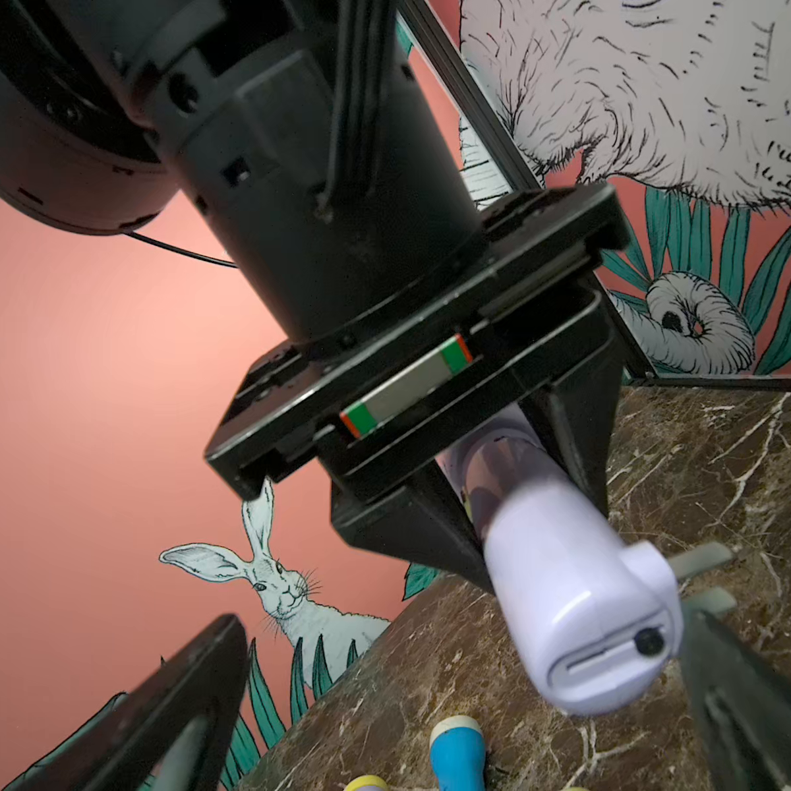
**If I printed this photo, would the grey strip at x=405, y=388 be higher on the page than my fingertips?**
Yes

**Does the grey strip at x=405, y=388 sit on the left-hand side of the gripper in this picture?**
Yes

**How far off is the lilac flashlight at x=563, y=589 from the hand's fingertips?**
2.4 cm

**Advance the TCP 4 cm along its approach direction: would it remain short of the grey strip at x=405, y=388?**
No

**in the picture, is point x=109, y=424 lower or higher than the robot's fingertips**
Higher

